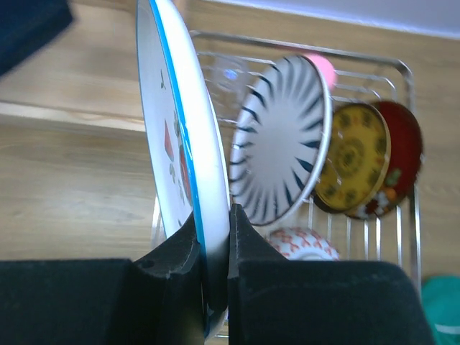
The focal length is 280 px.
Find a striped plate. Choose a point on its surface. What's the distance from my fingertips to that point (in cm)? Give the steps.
Where the fingertips would meet: at (220, 211), depth ≈ 14.9 cm
Striped plate: at (284, 154), depth ≈ 31.7 cm
Ahead = object depth - fingertip depth = 31.7 - 14.9 = 16.8 cm
Right of the fingertips ≈ 6.5 cm
Down from the fingertips ≈ -4.2 cm
Total distance = √(ahead² + right² + down²) = √(16.8² + 6.5² + (-4.2)²) = 18.5 cm
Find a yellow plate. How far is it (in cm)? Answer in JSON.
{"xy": [352, 159], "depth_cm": 37.2}
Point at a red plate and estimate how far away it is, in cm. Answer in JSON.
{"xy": [402, 144], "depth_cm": 32.8}
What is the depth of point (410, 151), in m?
0.32
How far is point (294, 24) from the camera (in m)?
0.51
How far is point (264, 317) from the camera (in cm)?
3.0
